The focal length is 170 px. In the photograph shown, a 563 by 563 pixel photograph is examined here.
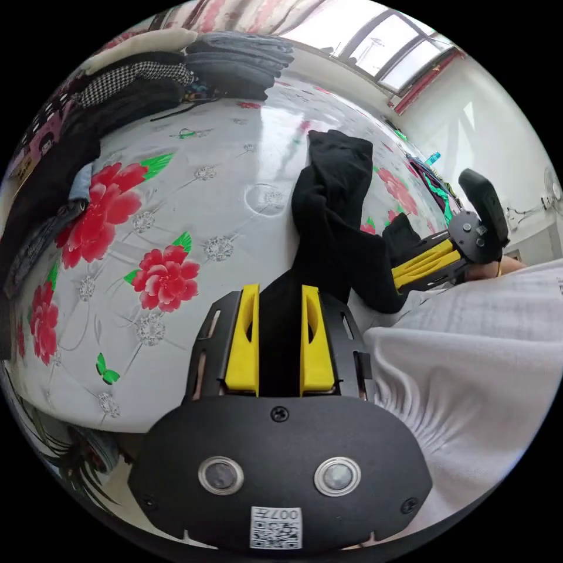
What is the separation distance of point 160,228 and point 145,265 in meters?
0.052

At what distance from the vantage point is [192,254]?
6.84 inches

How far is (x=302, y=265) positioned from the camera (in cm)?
21.0

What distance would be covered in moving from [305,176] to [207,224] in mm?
189

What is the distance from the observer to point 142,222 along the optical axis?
0.159m

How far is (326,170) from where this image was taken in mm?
255

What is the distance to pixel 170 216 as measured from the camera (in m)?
0.175

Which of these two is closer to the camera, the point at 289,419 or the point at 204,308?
the point at 289,419

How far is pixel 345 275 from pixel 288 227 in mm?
104

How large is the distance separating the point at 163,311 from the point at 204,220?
120 mm

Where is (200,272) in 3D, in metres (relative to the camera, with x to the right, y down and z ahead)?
(-0.092, -0.015, 0.172)

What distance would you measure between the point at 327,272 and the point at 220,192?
0.189 metres

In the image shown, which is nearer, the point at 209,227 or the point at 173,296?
the point at 173,296

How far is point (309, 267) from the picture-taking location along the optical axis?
0.210m

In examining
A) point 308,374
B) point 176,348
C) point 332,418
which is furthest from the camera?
point 176,348

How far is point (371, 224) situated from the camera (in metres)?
0.299

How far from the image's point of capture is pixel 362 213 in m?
0.299

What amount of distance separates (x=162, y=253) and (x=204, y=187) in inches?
4.52

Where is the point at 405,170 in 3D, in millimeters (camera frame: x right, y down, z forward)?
(606, -563, 559)

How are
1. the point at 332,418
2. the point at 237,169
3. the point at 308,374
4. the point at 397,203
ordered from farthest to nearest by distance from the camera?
the point at 397,203 → the point at 237,169 → the point at 308,374 → the point at 332,418

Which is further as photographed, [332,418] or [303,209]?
[303,209]

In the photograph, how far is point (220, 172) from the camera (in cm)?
21.5

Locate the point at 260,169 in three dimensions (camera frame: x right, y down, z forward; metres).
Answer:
(-0.039, -0.198, 0.242)
